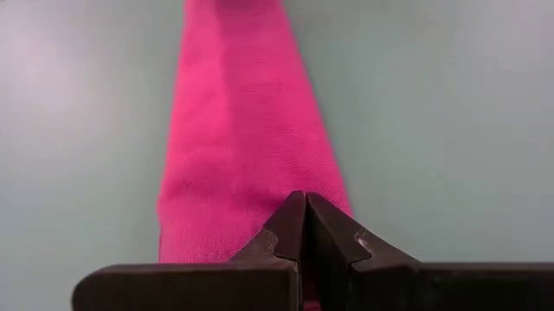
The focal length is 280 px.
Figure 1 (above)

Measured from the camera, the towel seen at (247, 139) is 5 inches away.
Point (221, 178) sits 5 inches from the camera.
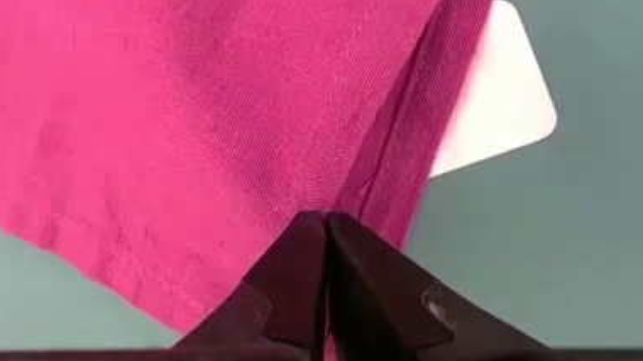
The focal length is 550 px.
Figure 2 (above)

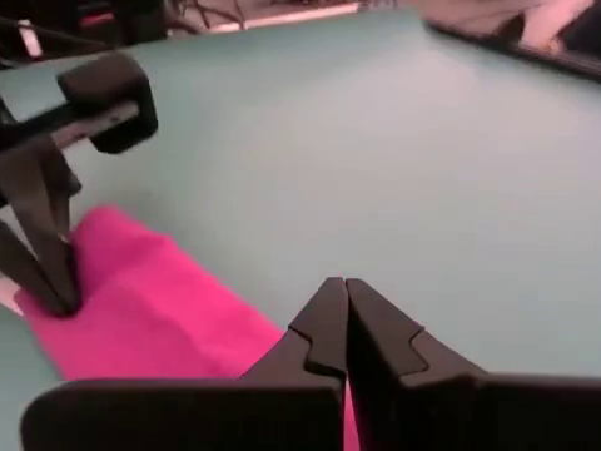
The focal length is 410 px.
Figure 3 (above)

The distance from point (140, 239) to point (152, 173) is 3 inches.
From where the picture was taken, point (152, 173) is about 12 inches away.
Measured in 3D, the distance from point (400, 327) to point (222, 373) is 6 inches.
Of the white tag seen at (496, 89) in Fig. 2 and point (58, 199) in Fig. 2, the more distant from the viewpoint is point (58, 199) in Fig. 2.
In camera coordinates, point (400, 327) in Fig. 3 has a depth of 3 inches.
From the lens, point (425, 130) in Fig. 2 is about 5 inches away.
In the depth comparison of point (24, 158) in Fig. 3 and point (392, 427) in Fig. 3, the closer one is point (392, 427) in Fig. 3.
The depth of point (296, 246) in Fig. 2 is 3 inches.
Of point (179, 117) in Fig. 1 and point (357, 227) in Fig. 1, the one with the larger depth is point (179, 117) in Fig. 1.
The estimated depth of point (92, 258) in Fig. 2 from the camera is 6 inches.
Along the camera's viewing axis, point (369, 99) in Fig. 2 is 5 inches out.
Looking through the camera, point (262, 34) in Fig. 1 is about 6 inches away.
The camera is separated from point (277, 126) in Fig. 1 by 5 inches.
